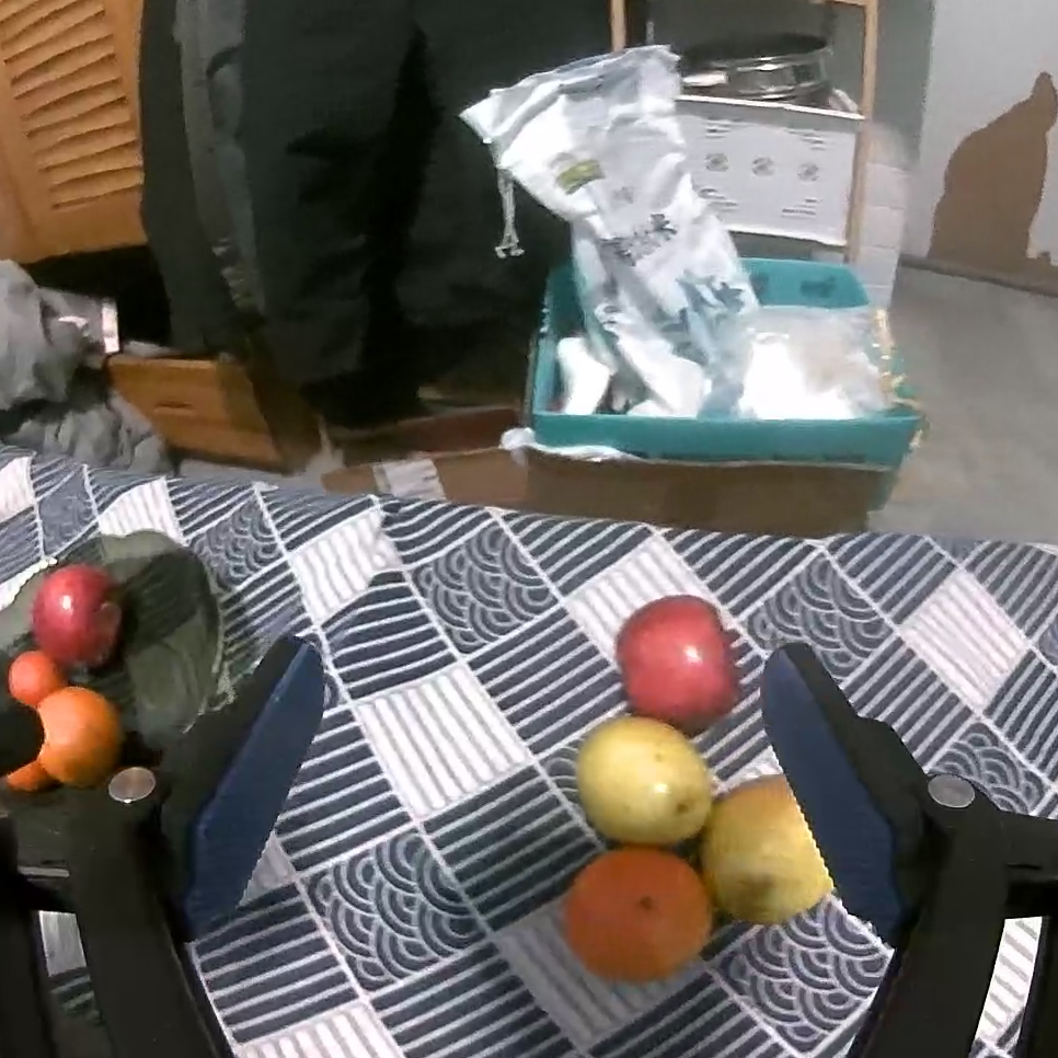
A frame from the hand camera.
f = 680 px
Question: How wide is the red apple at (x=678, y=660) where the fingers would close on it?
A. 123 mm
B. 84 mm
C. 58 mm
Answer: C

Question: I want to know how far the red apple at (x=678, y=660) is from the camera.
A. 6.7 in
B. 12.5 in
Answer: B

